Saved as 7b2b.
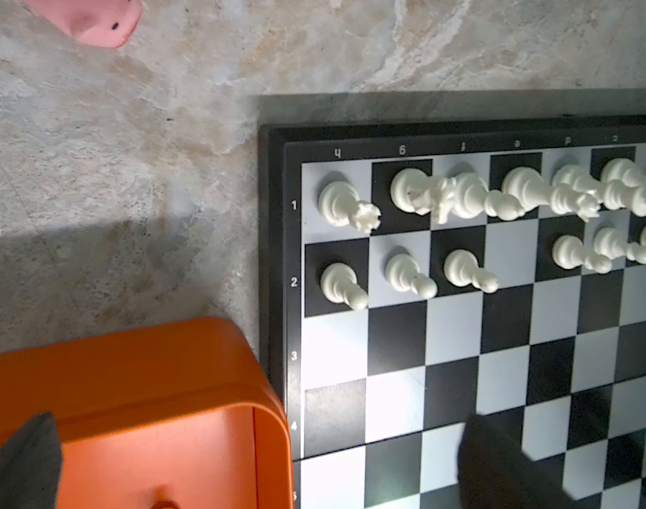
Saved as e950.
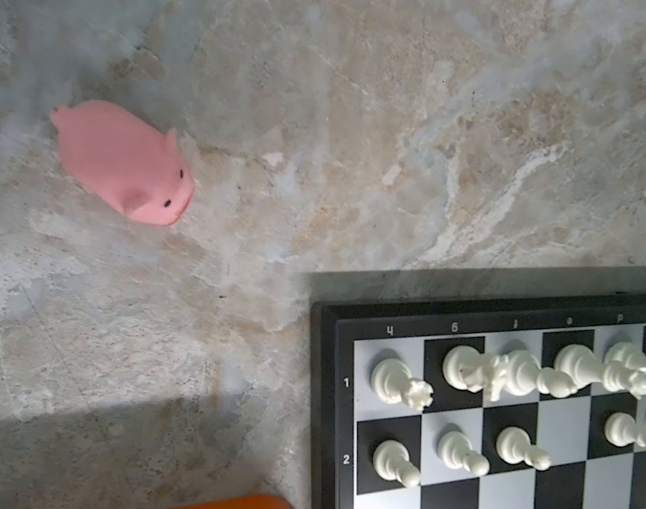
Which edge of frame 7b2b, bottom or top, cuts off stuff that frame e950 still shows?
top
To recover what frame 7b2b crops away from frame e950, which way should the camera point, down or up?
up
